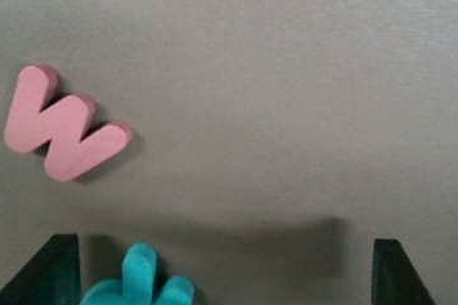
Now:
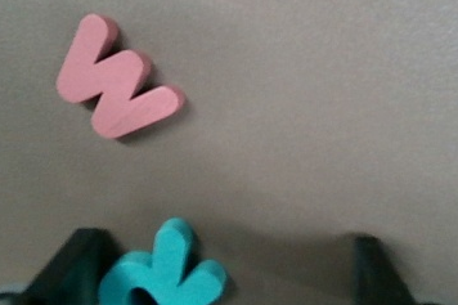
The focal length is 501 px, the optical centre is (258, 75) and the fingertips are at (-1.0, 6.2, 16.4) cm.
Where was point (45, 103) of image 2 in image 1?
out of view
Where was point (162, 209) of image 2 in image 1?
[126, 236]
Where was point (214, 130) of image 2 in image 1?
[164, 156]
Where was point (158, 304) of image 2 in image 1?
out of view
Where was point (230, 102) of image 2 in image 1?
[176, 128]
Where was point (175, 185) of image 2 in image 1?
[135, 213]
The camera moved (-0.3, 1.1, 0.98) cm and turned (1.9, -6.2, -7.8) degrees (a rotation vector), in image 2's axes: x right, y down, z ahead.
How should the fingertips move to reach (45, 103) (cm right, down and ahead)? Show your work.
In image 1: out of view, so can't triangulate
Depth by eye ≈ 14.7 cm
Right of the camera = (x − centre x) × depth ÷ focal length = (45 − 258) × 14.7 ÷ 501 = -6.2 cm
Down from the camera = (y − centre y) × depth ÷ focal length = (103 − 75) × 14.7 ÷ 501 = 0.8 cm
From the fingertips = (right, down, depth) − fingertips = (-6.2, 0.8, 14.7) − (-1.0, 6.2, 16.4) = (-5.2, -5.4, -1.7) cm
Would the fingertips close on that exact spot? no
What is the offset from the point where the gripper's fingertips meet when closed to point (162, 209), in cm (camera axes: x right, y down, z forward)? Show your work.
In image 1: (126, 236)
Lens distortion: small
With the camera's turn undone = (126, 236) rotated by (-1.9, 6.2, 7.8) degrees = (160, 235)
Disparity in y = 235 − 209 = 26 px
Pixels from centre = 235 − 75 = 160 px
Depth = (focal length × move down − pixels from centre × move ahead) ÷ disparity = (501 × 1.1 − 160 × 0.98) ÷ 26 = (551.1 − 156.8) ÷ 26 = 394.3 ÷ 26 = 15.2 cm
Right of the camera = (x − centre x) × depth ÷ focal length = (162 − 258) × 15.2 ÷ 501 = -2.9 cm
Down from the camera = (y − centre y) × depth ÷ focal length = (209 − 75) × 15.2 ÷ 501 = 4.1 cm
From the fingertips = (right, down, depth) − fingertips = (-2.9, 4.1, 15.2) − (-1.0, 6.2, 16.4) = (-1.9, -2.1, -1.2) cm
Would the fingertips close on that exact spot? no
